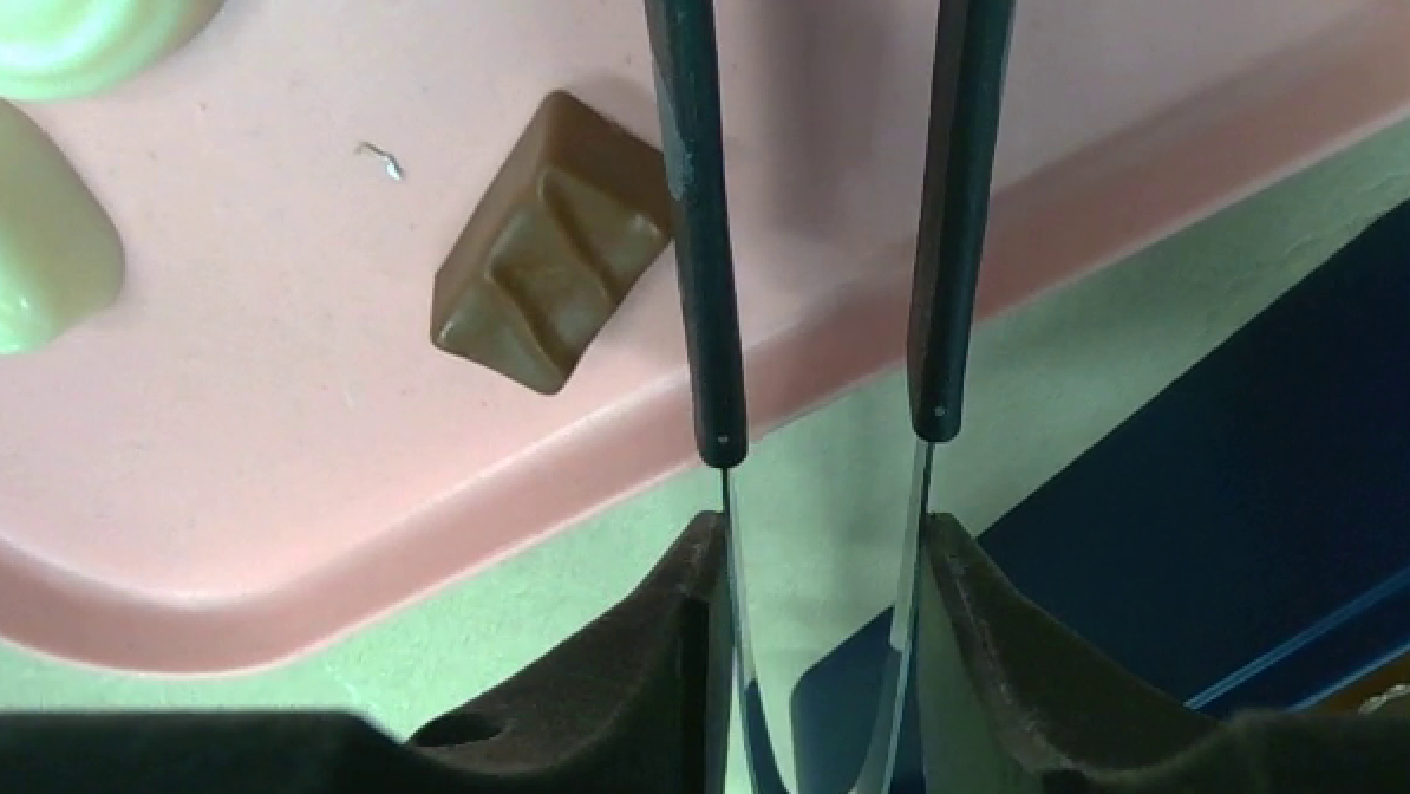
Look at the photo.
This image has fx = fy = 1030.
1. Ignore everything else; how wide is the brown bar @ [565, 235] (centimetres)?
2.1 centimetres
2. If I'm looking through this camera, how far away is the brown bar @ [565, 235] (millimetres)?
125 millimetres
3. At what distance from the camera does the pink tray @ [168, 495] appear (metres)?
0.165 metres
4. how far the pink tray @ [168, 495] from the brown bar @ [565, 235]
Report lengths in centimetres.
9.3 centimetres
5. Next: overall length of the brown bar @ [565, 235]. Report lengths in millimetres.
35 millimetres
